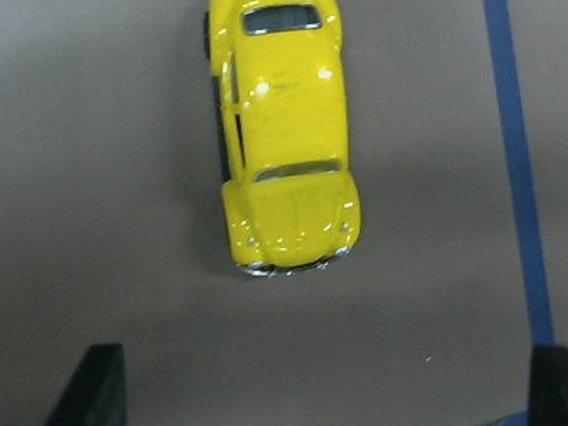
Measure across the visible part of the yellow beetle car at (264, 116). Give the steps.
Real size ~ 4.3 cm
Edge pixels: (219, 122), (344, 107)
Size in pixels = sqrt((344 - 219)**2 + (122 - 107)**2) = 126 px
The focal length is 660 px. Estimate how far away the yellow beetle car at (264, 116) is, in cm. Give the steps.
Distance = focal length * real size / size in pixels = 660 * 4.3 / 126 = 22.5 cm
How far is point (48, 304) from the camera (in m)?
0.24
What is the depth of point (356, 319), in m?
0.26
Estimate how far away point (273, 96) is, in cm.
21.7
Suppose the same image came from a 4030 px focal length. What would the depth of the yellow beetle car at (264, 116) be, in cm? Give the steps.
Distance = focal length * real size / size in pixels = 4030 * 4.3 / 126 = 137.5 cm
